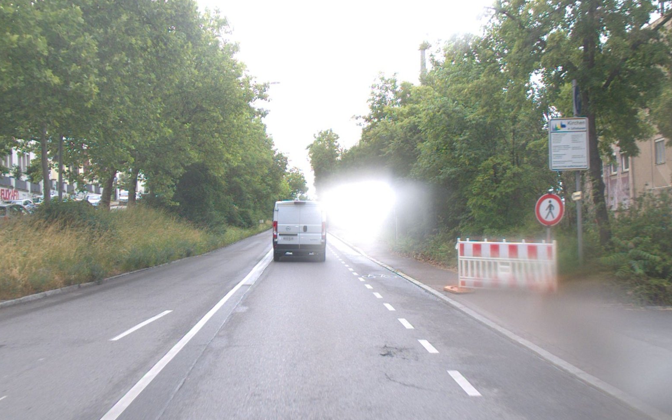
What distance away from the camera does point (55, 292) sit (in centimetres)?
1525

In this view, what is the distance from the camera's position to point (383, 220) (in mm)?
49770

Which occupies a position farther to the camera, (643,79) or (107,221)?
(107,221)

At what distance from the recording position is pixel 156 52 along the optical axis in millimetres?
22297

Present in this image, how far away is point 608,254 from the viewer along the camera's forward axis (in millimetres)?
13400

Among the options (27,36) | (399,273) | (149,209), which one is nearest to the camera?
(27,36)

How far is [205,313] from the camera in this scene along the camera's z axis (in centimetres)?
1135

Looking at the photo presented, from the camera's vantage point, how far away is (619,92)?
1465 cm

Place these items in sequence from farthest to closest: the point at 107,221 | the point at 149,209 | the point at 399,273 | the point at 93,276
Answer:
the point at 149,209
the point at 107,221
the point at 399,273
the point at 93,276

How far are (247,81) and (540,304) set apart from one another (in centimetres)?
2858

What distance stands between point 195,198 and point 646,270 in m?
37.7

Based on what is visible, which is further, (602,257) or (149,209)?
(149,209)

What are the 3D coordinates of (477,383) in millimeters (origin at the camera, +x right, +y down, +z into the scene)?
(1355, 1587, 6756)

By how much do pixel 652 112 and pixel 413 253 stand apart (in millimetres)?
15596

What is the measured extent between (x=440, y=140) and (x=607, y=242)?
1014cm

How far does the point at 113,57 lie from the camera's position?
56.3 ft

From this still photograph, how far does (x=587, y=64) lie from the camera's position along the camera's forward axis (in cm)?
1468

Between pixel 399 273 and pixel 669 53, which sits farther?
pixel 399 273

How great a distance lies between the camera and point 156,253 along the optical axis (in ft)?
79.6

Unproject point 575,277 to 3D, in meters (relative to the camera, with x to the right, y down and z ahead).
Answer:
(4.66, 1.25, 13.76)

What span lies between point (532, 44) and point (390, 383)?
9.69 m

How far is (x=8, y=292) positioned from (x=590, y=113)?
38.5 feet

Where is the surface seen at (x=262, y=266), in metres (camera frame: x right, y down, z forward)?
(-2.38, 1.75, 22.54)
